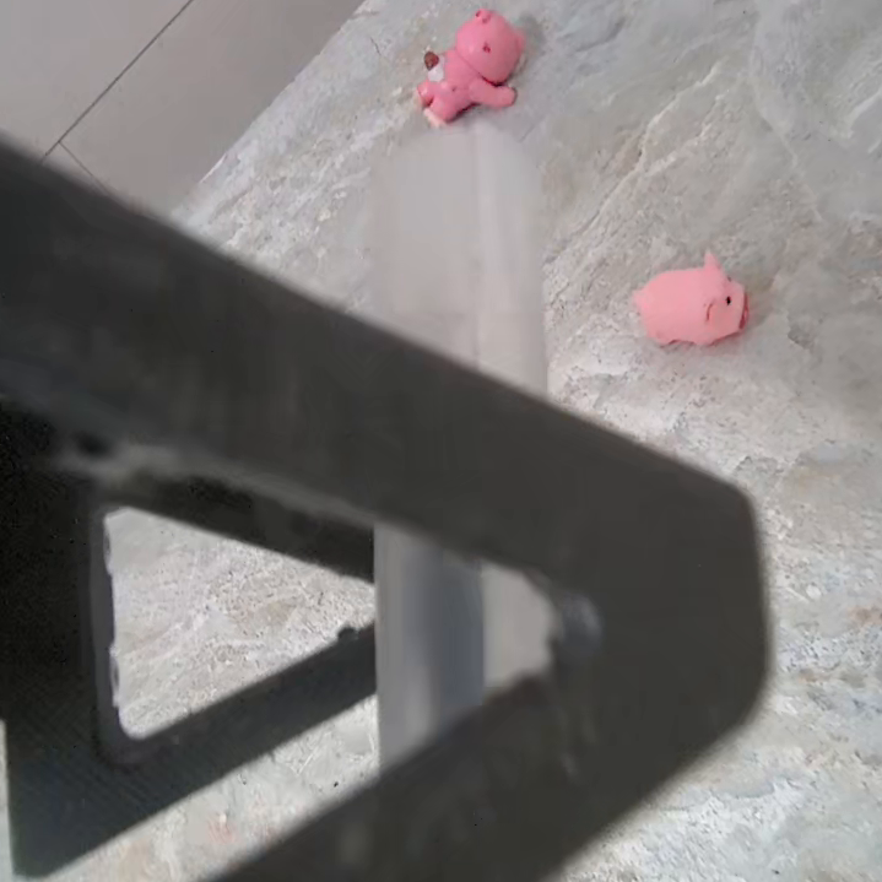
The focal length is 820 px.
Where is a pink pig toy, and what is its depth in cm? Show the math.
Location: (485, 53)
Opposite edges: (425, 115), (520, 36)
Apparent size = sqrt((520 - 425)^2 + (115 - 36)^2) = 124 px
True size ≈ 6.8 cm
Distance = focal length * true size / apparent size = 820 * 6.8 / 124 = 45.0 cm
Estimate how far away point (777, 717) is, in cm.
32.4
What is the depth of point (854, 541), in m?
0.34
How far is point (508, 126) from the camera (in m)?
0.49
